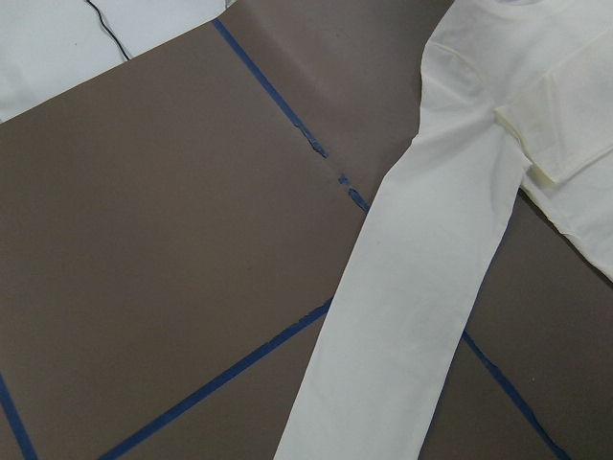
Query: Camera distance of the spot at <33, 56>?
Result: 687 millimeters.
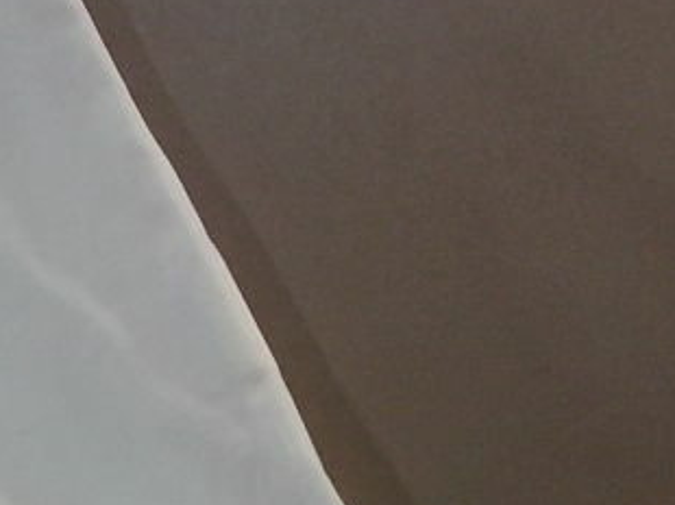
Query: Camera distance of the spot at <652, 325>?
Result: 231 millimeters.
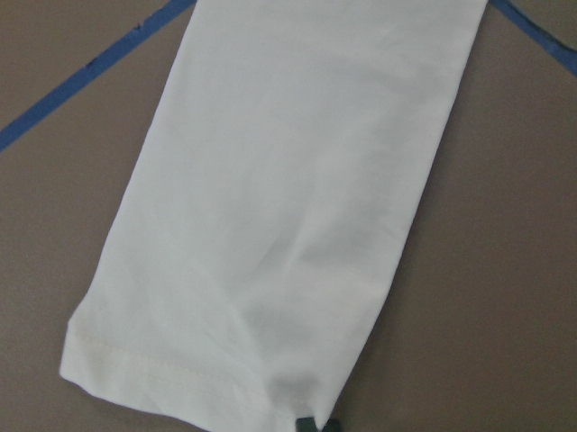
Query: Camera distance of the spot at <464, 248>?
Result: 164 millimeters.
